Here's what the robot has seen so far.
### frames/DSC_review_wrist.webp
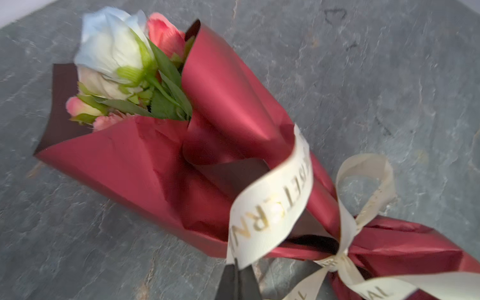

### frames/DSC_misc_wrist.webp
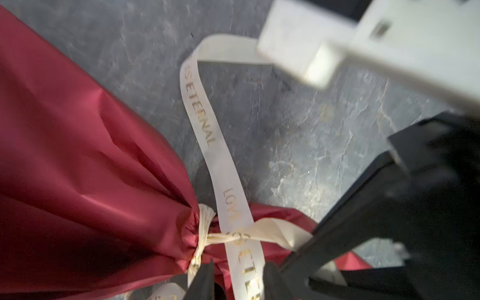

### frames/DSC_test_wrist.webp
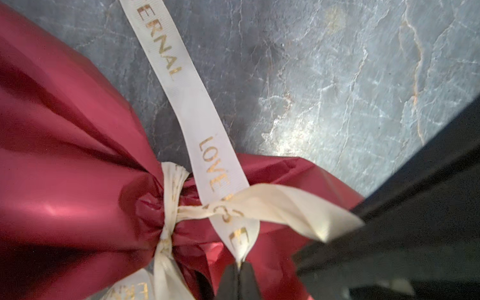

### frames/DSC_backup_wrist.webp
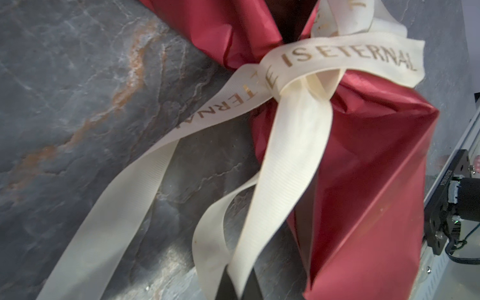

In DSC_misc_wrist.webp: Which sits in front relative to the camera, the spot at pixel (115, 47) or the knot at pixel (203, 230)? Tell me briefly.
The knot at pixel (203, 230), it seems.
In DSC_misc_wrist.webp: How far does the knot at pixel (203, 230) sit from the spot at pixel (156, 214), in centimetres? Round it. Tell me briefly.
Roughly 4 cm.
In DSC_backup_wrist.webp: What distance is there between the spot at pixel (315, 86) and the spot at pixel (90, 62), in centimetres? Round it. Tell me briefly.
approx 11 cm
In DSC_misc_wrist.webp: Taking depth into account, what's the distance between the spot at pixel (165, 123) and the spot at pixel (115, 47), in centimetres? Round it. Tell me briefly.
roughly 9 cm
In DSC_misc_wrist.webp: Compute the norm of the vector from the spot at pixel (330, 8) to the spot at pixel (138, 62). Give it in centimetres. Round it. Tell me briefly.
Around 20 cm, point to point.
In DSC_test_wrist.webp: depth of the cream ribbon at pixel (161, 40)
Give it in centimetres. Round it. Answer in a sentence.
It's roughly 14 cm from the lens.
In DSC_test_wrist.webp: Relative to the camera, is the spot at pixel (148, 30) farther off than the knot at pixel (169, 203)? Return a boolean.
true
